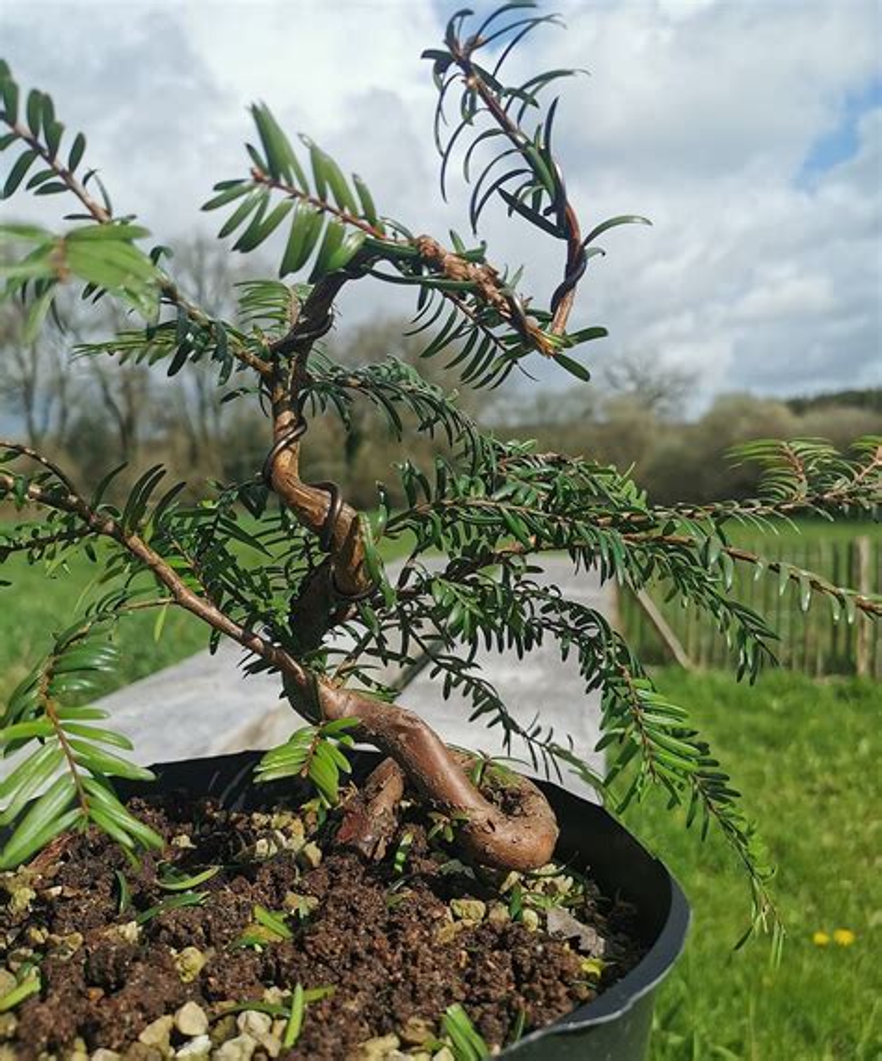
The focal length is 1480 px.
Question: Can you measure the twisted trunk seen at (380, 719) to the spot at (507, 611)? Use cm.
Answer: 6 centimeters

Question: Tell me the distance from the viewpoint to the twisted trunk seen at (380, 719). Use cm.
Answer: 47 centimeters

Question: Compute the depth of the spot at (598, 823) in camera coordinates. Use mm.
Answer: 501 millimeters

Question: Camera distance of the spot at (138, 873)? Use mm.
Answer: 469 millimeters

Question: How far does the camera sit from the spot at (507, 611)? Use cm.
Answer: 44 centimeters

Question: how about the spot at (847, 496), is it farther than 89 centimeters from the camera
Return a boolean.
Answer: false

